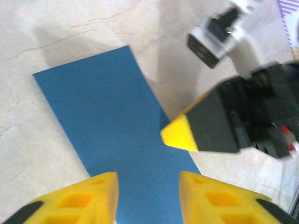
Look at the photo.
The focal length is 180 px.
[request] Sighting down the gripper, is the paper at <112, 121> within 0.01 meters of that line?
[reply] Nope
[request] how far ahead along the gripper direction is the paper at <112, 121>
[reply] 76 millimeters
